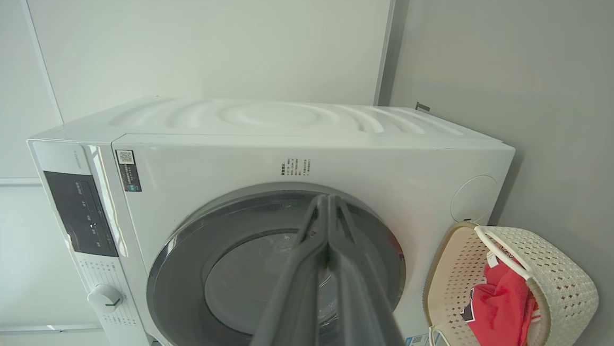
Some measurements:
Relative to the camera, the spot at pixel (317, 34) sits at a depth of 0.897 meters.
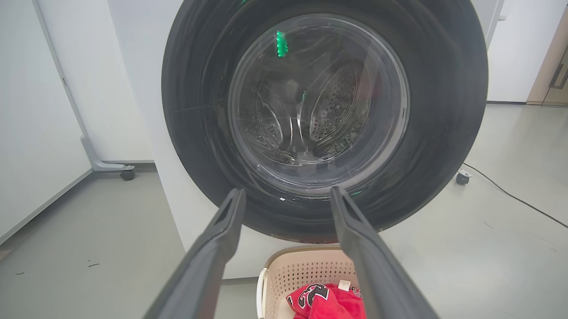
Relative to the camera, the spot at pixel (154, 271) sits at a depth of 0.508 meters.
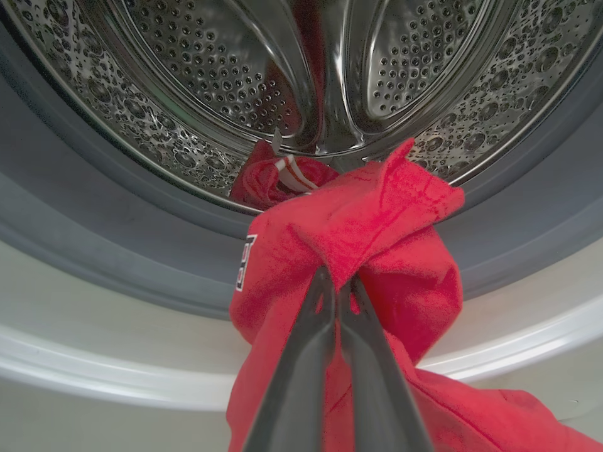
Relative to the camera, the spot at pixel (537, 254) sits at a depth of 0.132 meters.
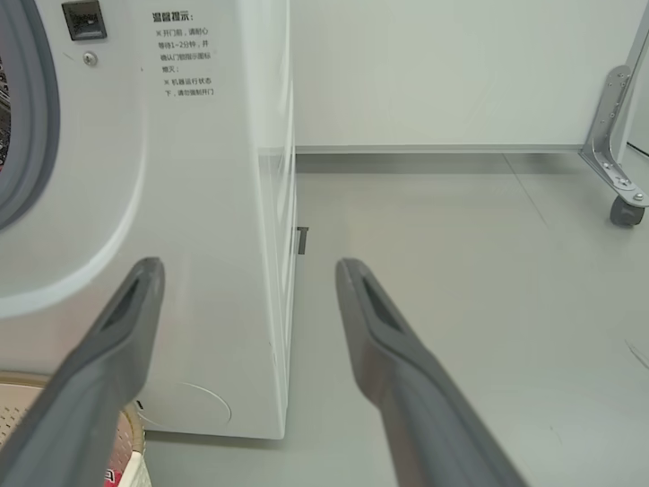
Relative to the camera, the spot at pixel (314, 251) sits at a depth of 0.771 meters.
